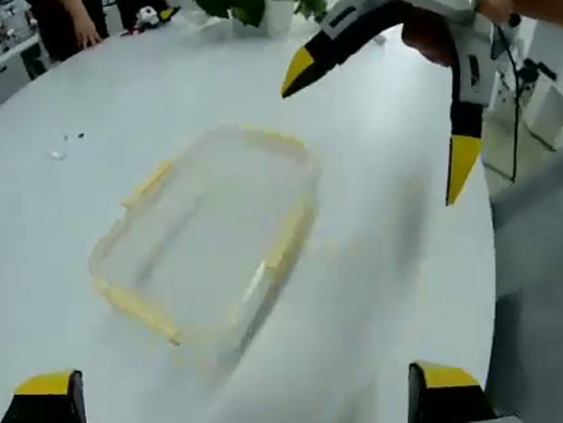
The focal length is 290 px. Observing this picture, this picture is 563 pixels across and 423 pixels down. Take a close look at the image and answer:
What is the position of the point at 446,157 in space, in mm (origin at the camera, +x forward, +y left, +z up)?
(375, -249, 85)

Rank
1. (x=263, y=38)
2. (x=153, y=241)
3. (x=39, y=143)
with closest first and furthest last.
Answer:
1. (x=153, y=241)
2. (x=39, y=143)
3. (x=263, y=38)

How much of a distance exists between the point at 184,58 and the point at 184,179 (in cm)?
41.5

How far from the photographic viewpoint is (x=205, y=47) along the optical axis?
1.989ft

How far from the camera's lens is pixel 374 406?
17.0 centimetres

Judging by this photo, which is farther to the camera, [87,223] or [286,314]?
[87,223]

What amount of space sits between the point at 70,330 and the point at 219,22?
977 millimetres

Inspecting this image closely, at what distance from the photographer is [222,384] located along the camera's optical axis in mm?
174

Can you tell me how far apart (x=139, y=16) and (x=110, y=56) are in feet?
1.087

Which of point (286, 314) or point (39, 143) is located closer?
point (286, 314)

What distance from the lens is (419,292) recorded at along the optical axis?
0.769 feet

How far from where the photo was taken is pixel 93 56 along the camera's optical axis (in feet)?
2.148

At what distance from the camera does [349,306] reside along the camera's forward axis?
222 mm

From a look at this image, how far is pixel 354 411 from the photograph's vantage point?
0.548 feet

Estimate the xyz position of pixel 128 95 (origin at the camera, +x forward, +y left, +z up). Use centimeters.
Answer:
(44.0, 26.9, 22.0)

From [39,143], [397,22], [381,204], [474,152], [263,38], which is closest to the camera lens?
[474,152]

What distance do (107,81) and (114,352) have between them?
568mm

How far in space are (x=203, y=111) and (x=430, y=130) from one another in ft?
1.188

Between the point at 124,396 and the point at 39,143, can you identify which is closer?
the point at 124,396

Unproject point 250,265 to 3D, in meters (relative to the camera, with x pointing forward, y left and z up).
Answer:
(0.239, 0.026, -0.046)

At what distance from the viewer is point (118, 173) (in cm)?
30.4

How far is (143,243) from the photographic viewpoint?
0.244 metres

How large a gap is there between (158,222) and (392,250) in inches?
9.01
